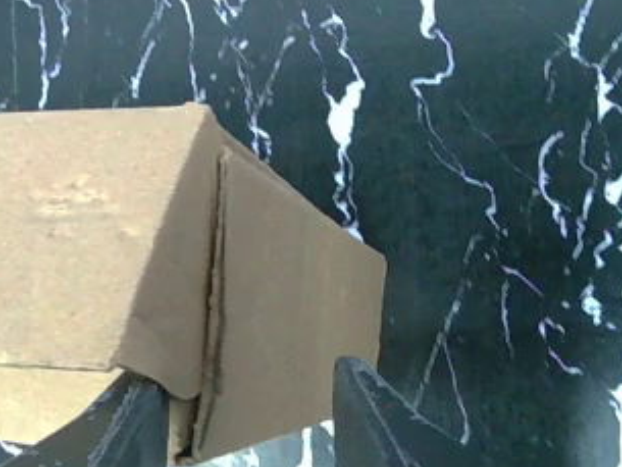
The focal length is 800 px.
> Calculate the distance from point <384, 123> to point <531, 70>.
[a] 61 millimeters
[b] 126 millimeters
a
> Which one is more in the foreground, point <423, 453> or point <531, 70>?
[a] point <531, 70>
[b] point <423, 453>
b
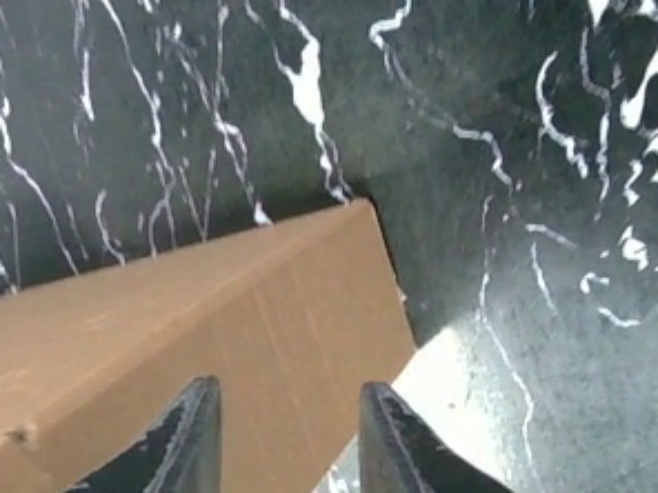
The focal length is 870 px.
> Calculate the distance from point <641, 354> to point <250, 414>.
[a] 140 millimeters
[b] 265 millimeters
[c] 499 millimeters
a
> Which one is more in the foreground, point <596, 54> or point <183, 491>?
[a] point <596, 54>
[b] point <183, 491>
b
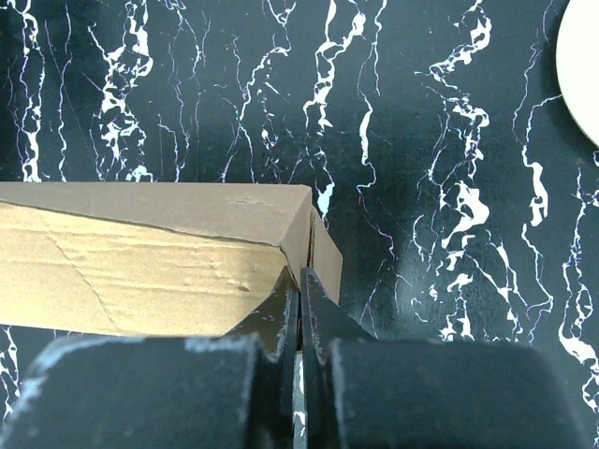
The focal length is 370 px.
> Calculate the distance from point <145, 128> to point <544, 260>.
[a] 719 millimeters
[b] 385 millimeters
b
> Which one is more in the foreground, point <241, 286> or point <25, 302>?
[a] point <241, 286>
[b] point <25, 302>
a
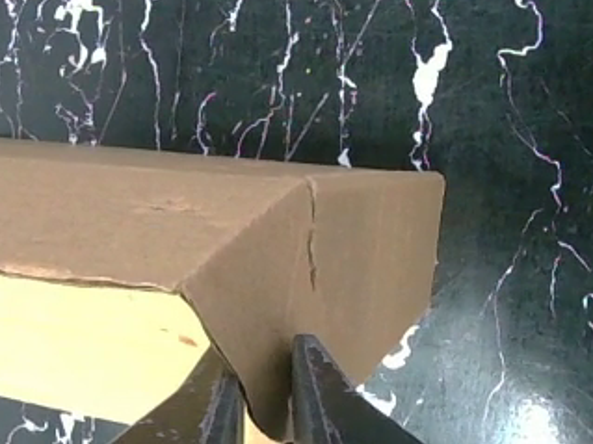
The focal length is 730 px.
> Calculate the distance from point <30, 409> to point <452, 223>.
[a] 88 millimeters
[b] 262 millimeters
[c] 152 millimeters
b
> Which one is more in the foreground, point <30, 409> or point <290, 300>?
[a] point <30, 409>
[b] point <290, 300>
b
